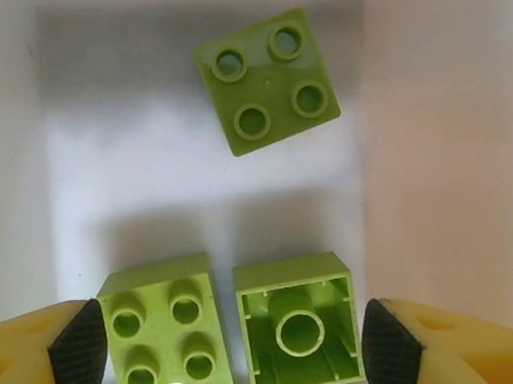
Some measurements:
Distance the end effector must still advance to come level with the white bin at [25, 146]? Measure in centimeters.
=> It's 4.8 centimeters.
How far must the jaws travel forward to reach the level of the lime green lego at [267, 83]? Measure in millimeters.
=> Around 55 millimeters to go.
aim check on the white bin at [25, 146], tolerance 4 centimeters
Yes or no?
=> no
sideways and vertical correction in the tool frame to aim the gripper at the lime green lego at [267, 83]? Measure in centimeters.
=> Move the gripper 0.8 centimeters to the right and 2.9 centimeters up.
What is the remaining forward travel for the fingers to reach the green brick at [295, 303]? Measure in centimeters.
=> Close to 3.1 centimeters.
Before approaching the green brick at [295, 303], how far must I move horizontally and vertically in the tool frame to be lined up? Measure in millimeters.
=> The in-plane displacement from the gripper axis to the green brick at [295, 303] amounts to 16 millimeters to the right and 25 millimeters down.
